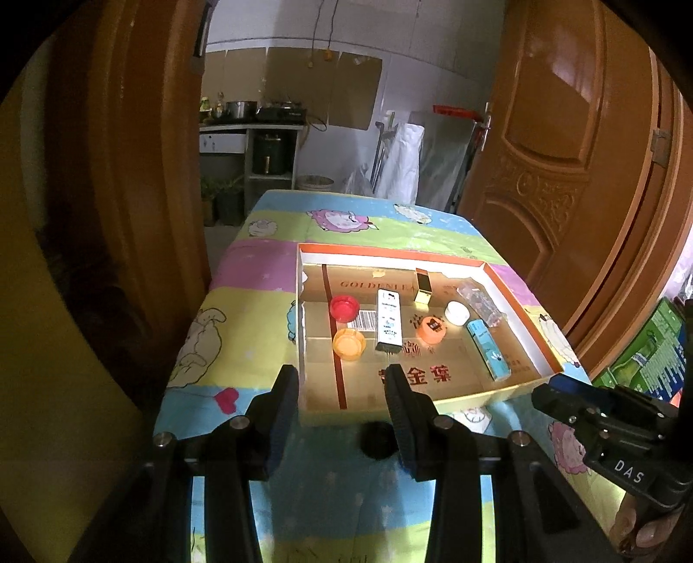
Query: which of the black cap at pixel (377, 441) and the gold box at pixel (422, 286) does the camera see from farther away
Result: The gold box
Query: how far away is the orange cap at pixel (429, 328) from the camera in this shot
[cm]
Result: 27.2 cm
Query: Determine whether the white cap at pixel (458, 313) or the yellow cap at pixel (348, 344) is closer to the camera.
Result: The yellow cap
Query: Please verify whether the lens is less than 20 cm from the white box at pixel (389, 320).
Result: No
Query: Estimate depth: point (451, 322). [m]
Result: 0.303 m
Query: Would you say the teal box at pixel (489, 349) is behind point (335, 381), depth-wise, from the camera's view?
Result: Yes
